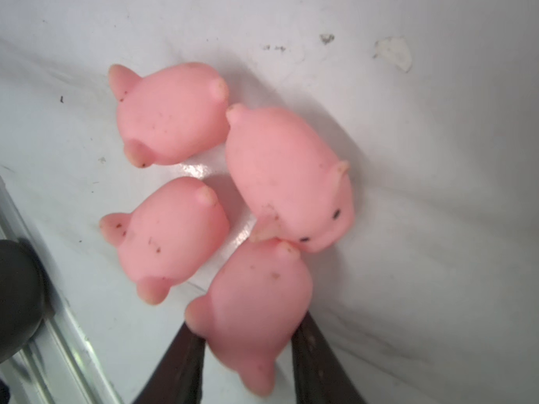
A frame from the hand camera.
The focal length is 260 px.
**Does the tiny pink pig at (x=171, y=104) measure under 1.7 centimeters across?**
no

**To get the small pink pig at (x=171, y=234) to the tiny pink pig at (x=171, y=104), which way does it have to go in the frame: down or up?**
up

**With an aperture of 2 centimeters, is the gripper wide enough for the small pink pig at (x=171, y=234)?**
no

